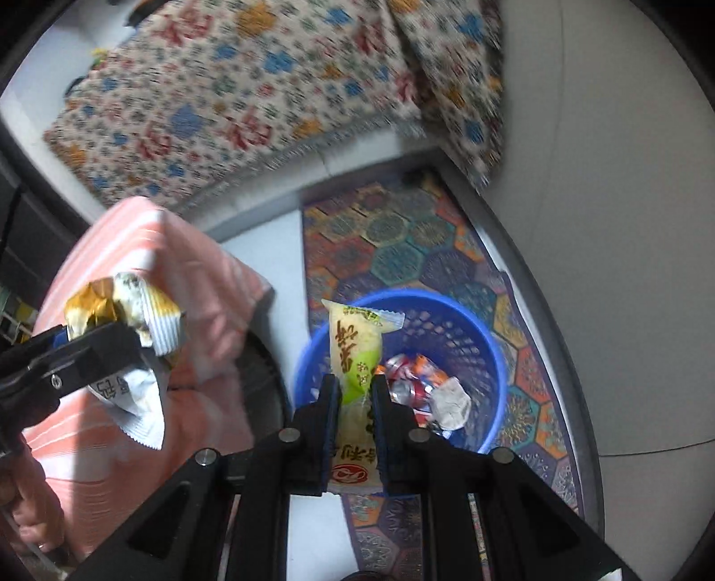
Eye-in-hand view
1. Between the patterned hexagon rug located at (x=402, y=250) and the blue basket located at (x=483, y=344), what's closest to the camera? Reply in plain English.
The blue basket, it seems.
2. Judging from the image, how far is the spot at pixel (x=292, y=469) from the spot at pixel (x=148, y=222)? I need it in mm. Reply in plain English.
311 millimetres or so.
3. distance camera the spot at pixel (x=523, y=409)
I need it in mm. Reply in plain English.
Somewhere near 434 millimetres.
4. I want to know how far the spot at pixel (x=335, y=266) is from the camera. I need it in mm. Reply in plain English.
Somewhere near 718 millimetres.
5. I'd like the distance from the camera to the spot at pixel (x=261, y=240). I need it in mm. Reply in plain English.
Around 859 millimetres.
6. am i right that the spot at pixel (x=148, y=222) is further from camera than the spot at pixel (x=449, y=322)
No
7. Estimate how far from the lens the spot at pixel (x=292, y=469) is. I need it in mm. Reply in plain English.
Depth: 67 millimetres.
